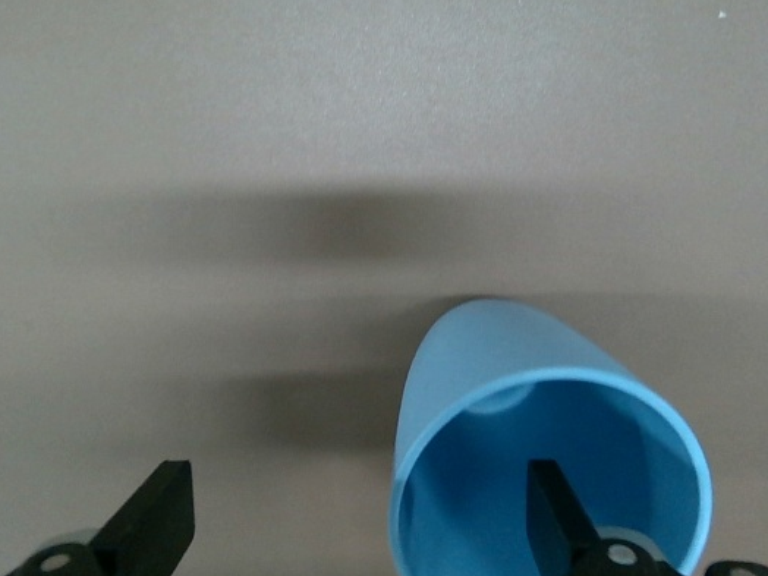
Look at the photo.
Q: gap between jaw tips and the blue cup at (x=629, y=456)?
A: 0.089 meters
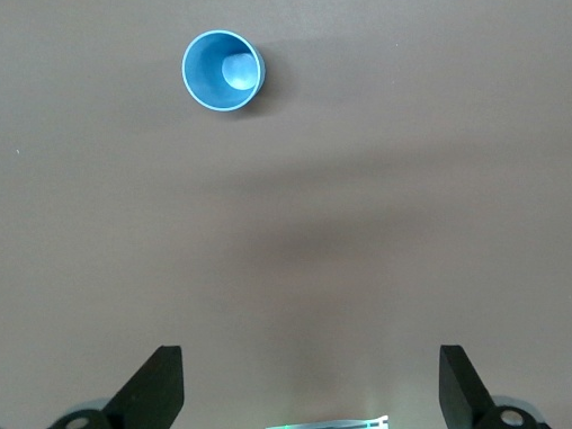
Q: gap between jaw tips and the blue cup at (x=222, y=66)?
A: 0.446 meters
